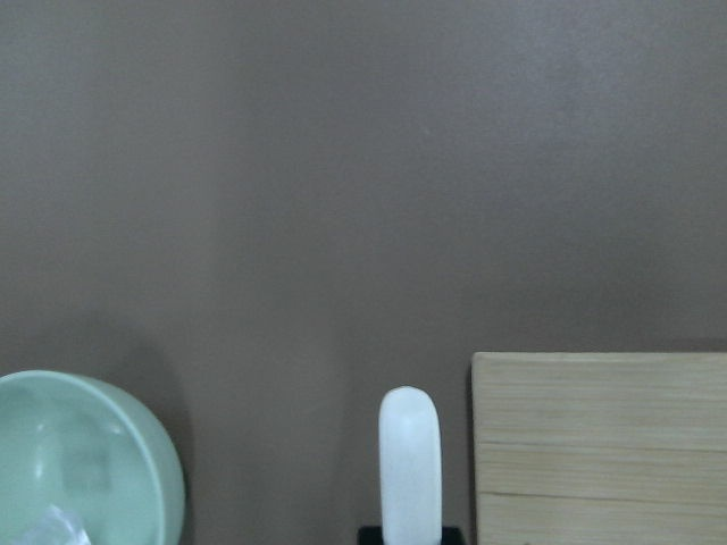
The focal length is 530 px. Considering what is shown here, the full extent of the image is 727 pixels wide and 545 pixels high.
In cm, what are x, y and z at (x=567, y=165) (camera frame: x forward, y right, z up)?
(26.7, 10.3, 5.4)

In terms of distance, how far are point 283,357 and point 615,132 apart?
0.208m

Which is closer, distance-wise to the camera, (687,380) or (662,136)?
(687,380)

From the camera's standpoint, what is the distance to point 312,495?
27.6 cm

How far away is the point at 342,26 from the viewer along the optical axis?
29.9cm

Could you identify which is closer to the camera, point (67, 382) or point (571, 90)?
point (67, 382)

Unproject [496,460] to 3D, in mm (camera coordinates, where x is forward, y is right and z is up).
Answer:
(243, 61, -88)

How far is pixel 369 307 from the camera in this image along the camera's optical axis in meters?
0.280

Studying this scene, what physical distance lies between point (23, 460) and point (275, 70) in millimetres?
262

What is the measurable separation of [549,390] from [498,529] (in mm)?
68

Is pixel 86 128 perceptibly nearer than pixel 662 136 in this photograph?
No

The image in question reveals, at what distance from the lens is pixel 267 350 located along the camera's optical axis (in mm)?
289

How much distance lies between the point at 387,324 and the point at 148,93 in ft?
0.667

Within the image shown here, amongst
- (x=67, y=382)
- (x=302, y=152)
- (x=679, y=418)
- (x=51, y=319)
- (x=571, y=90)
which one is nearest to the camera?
(x=679, y=418)

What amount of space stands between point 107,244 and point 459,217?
0.209m

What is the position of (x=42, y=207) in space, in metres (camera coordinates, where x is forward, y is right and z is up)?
(0.328, -0.202, 0.040)

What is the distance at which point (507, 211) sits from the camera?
0.271 m

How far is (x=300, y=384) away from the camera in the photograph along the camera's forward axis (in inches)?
11.17

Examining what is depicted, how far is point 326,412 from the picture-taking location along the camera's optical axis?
27.9cm

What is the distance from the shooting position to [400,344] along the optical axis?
0.902 ft

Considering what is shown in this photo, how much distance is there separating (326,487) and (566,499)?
118mm

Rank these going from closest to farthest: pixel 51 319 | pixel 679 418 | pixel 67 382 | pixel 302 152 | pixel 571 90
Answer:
pixel 679 418 < pixel 67 382 < pixel 571 90 < pixel 302 152 < pixel 51 319

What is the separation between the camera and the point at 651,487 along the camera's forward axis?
0.750 ft
